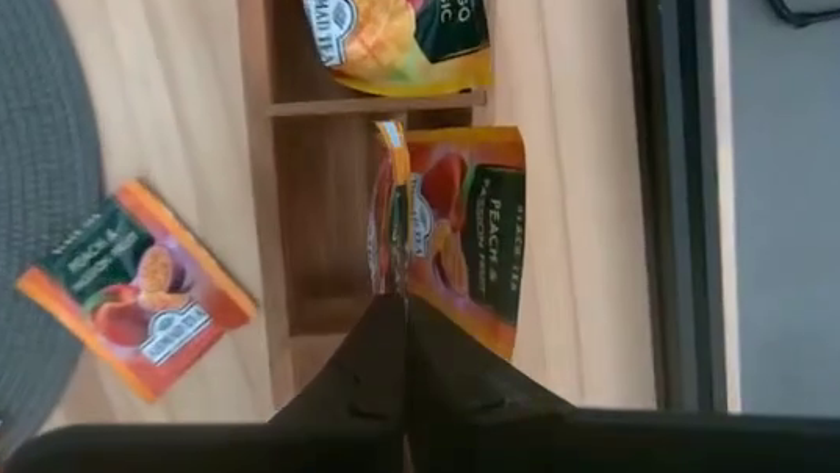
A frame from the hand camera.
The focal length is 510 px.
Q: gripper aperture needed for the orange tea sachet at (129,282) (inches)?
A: In reality, the orange tea sachet at (129,282) is 2.9 in wide.
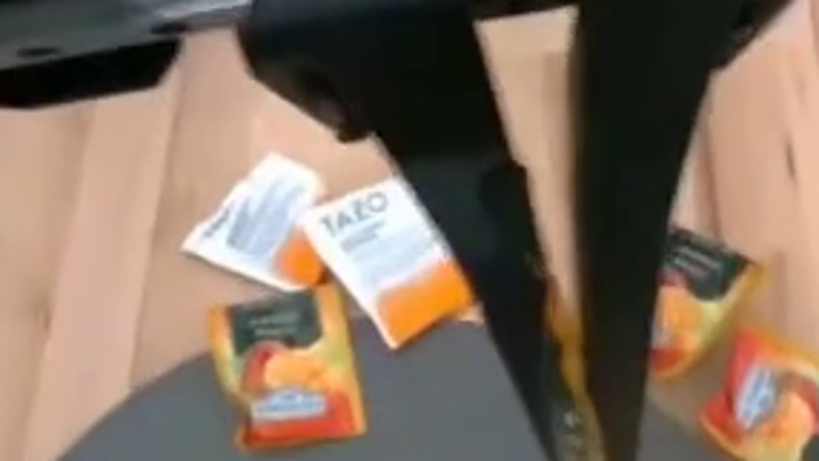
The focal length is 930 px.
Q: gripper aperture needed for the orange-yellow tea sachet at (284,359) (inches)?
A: In reality, the orange-yellow tea sachet at (284,359) is 2.3 in wide.
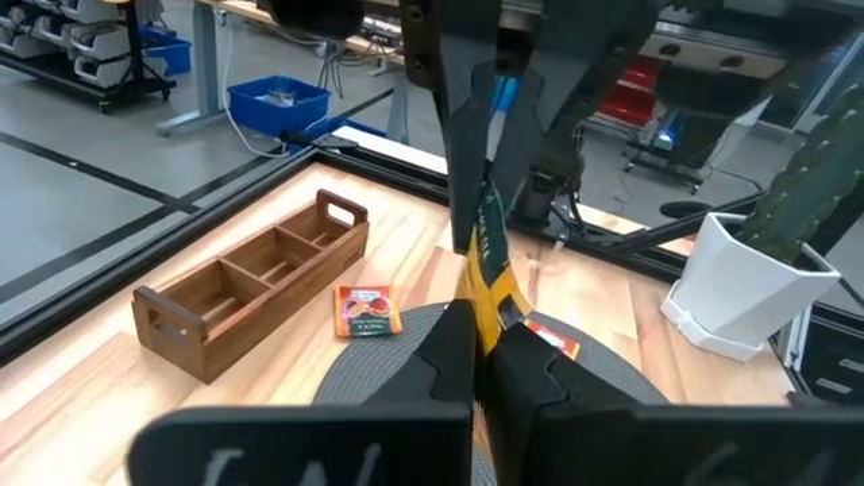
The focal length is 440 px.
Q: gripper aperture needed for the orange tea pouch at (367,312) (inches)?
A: In reality, the orange tea pouch at (367,312) is 2.5 in wide.
